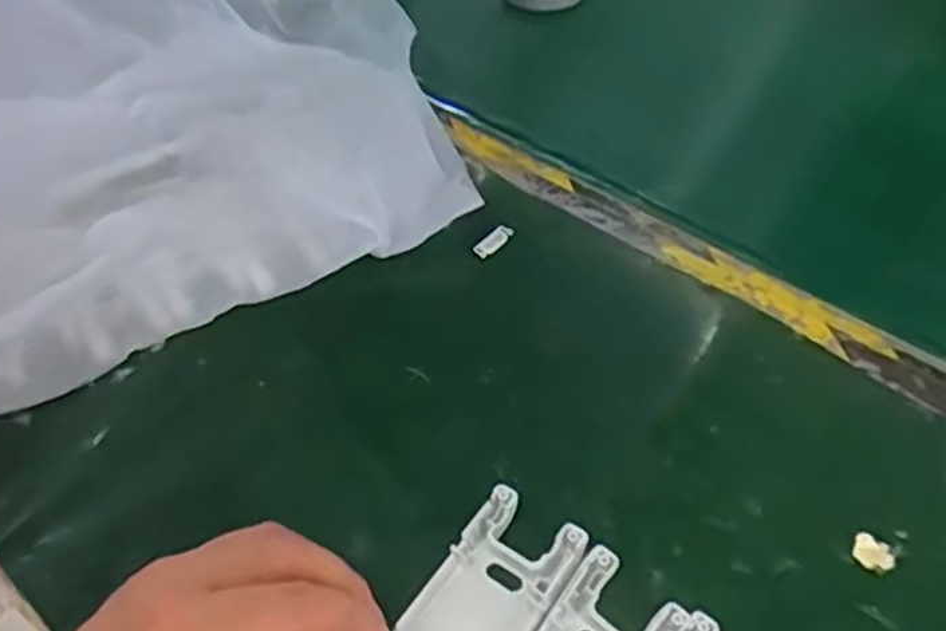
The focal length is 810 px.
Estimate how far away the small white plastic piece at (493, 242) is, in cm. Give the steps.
Opposite edges: (477, 256), (511, 228)
True span ≈ 2.2 cm
Apparent span = √((511 − 477)² + (256 − 228)²) = 44 px
Distance from the camera = focal length × true span / apparent span = 810 × 2.2 / 44 = 40.5 cm
